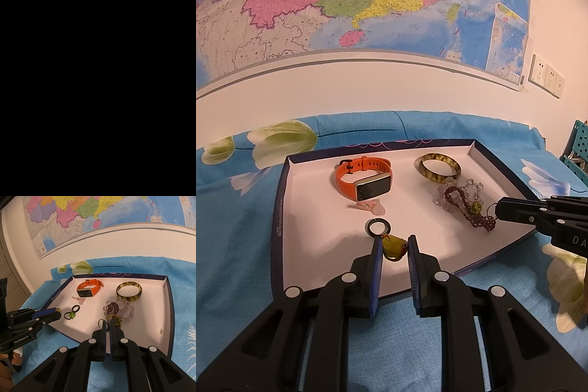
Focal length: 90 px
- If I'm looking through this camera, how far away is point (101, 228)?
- 249 mm
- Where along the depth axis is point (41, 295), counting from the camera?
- 360 mm
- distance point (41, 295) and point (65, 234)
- 285 mm
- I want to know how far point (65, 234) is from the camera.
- 322 mm
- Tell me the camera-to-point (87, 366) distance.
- 49 mm
